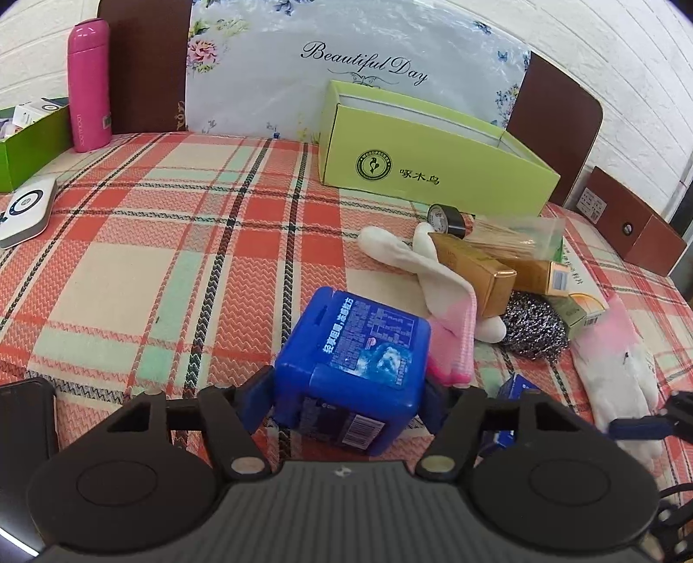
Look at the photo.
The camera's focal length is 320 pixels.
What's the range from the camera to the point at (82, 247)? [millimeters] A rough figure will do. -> The camera is 190 millimeters from the point at (82, 247).
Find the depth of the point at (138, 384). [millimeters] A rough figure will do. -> That's 140 millimeters.
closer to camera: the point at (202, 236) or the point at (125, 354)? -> The point at (125, 354) is closest.
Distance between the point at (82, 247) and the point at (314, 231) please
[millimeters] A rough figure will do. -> Around 195 millimeters.
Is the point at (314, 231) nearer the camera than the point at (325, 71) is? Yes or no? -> Yes
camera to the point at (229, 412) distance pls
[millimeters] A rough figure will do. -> Its depth is about 82 millimeters.
